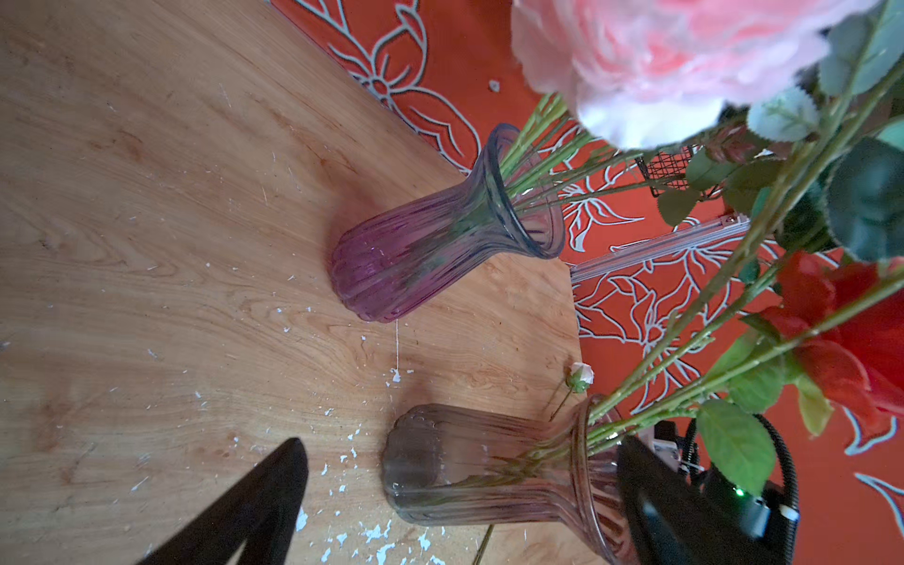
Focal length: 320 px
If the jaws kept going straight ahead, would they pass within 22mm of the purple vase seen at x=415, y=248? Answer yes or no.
No.
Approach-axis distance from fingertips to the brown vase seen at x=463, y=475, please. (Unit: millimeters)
100mm.
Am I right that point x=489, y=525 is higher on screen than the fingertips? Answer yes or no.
No.
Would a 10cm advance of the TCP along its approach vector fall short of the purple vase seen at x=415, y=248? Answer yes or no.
Yes.
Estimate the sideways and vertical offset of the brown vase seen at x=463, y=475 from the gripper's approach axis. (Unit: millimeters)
5mm right; 168mm down.
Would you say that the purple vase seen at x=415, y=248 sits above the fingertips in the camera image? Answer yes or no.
Yes.
